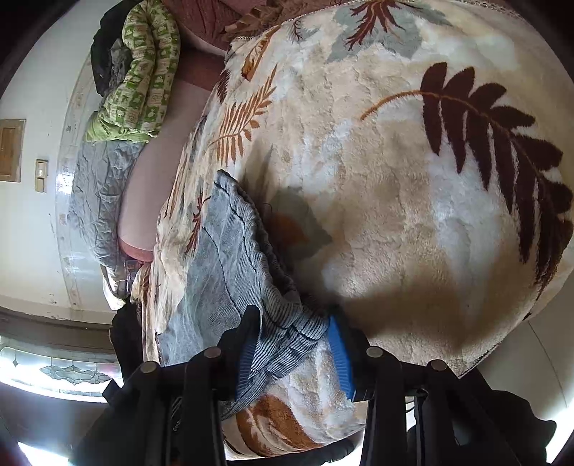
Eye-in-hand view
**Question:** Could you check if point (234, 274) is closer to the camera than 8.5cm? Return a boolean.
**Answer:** false

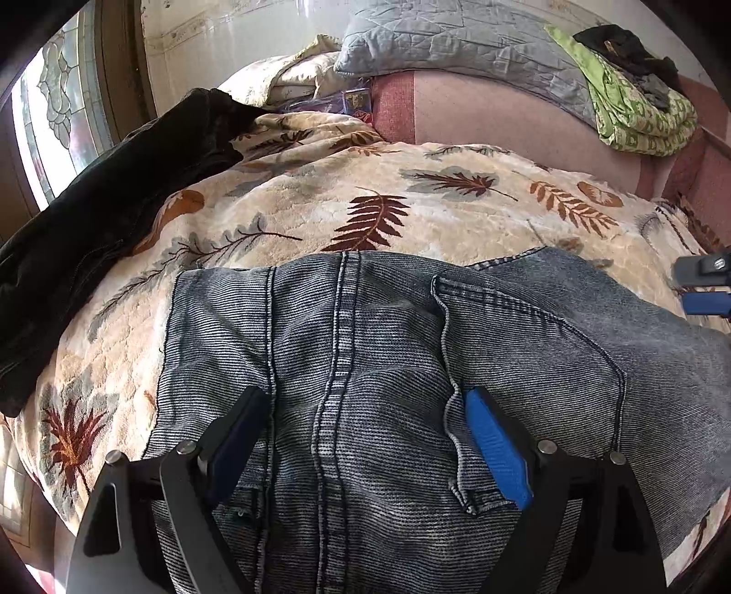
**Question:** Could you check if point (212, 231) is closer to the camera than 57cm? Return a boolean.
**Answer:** true

